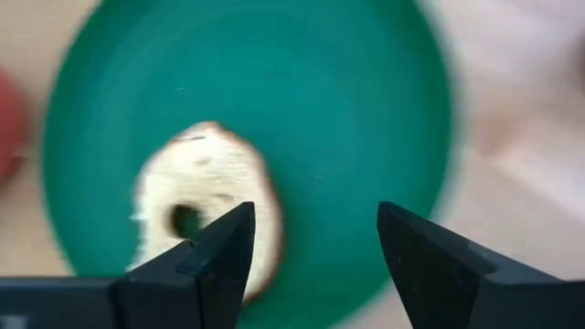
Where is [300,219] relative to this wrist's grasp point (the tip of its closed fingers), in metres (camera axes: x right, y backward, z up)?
(-0.005, -0.070, -0.016)

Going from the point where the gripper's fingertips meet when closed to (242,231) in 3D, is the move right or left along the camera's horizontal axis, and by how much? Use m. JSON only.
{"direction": "left", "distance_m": 0.024}

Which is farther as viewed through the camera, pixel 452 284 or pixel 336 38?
pixel 336 38

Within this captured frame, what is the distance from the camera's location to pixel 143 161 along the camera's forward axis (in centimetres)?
21.2

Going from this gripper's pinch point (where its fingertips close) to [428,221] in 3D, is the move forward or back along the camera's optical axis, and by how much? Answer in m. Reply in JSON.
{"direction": "back", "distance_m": 0.027}

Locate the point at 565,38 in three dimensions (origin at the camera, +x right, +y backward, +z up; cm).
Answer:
(16.1, -17.3, 7.2)

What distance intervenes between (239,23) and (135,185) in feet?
0.450

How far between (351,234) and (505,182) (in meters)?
0.094

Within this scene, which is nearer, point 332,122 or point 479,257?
point 479,257

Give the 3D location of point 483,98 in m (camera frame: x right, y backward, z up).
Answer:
(0.117, -0.178, 0.039)

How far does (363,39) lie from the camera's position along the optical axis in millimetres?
186

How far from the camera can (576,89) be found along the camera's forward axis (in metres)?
0.167

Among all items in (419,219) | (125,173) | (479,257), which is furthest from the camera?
(125,173)

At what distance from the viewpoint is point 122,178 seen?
21.1 centimetres

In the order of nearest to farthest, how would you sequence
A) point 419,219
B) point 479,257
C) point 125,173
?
point 479,257 < point 419,219 < point 125,173

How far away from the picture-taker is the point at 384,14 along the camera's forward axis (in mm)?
180

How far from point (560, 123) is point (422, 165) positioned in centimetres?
8.6

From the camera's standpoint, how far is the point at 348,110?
7.30 inches

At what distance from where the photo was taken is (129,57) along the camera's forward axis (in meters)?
0.216

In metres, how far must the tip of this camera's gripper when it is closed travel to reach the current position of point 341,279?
0.065

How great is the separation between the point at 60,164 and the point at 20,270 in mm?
111

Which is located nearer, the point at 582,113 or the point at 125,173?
the point at 582,113

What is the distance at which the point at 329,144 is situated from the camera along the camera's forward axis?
0.603 ft

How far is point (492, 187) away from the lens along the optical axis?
17.0cm

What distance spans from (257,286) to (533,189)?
163 millimetres

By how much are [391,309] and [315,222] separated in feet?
0.198

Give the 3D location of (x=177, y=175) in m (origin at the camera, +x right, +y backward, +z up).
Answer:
(-0.070, -0.184, -0.008)
